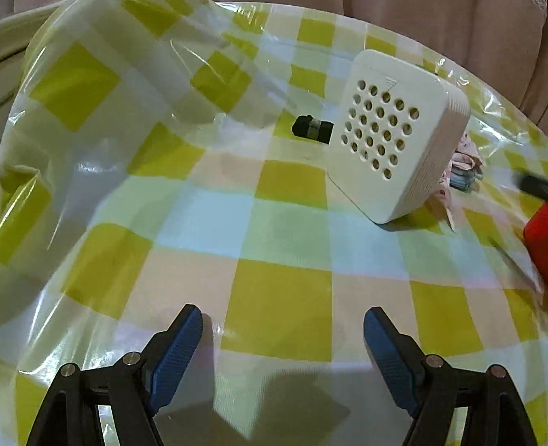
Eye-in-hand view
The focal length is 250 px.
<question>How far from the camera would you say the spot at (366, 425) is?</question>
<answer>8.2 cm.</answer>
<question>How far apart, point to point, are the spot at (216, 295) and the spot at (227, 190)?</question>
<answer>8.6 cm.</answer>
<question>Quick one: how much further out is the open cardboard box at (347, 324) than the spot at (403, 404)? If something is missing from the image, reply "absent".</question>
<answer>absent</answer>
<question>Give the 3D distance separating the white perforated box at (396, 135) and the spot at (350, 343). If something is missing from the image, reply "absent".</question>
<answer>12.7 cm.</answer>
